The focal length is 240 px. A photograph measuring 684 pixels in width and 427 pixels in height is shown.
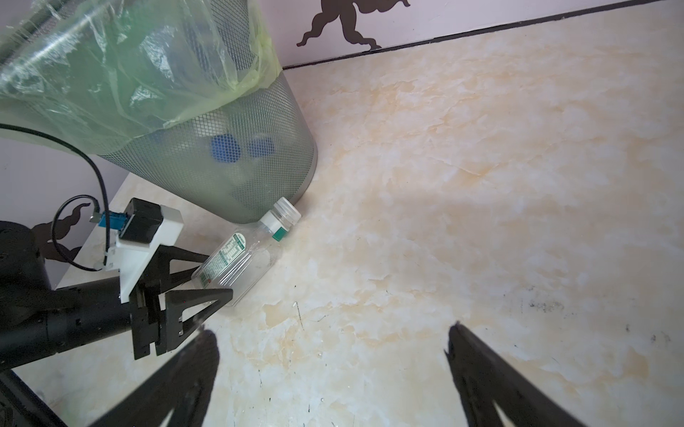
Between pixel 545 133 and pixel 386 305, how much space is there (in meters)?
0.28

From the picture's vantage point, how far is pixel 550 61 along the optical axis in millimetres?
342

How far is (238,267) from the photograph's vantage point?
1.045 ft

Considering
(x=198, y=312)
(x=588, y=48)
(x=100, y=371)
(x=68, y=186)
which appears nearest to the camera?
(x=198, y=312)

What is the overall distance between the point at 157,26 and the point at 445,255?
0.32 meters

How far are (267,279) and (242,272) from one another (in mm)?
38

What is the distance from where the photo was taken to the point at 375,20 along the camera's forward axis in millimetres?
481

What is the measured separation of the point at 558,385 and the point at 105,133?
1.340 feet

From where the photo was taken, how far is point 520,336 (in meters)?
0.23

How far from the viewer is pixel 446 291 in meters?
0.26

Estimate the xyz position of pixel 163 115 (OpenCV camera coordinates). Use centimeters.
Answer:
(-12.4, -6.0, 17.8)

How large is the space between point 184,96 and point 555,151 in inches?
15.40

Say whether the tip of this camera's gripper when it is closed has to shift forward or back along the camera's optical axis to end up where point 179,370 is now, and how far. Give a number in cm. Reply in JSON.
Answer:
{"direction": "back", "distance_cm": 2.1}

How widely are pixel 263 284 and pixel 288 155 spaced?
0.17 m

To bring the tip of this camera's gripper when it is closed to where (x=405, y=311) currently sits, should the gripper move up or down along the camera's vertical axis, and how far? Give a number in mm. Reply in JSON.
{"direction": "down", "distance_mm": 64}

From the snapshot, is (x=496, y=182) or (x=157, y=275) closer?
(x=157, y=275)

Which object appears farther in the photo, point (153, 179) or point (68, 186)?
point (68, 186)

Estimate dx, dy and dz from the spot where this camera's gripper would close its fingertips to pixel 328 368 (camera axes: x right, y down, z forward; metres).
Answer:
(-0.003, 0.124, 0.175)

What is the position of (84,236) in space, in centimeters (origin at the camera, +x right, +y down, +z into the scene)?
(-62.1, 8.2, 60.5)

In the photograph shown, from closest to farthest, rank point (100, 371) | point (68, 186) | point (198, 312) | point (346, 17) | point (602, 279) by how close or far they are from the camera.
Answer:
point (602, 279) → point (198, 312) → point (100, 371) → point (346, 17) → point (68, 186)

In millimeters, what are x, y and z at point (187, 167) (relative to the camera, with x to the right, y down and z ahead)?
(-145, -33, 242)

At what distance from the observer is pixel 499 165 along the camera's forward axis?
302 mm

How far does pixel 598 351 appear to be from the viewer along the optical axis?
205 millimetres

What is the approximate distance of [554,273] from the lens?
0.780 ft

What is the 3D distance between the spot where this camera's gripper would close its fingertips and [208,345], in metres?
0.04

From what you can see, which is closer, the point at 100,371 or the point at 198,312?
the point at 198,312

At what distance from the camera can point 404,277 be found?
0.28 meters
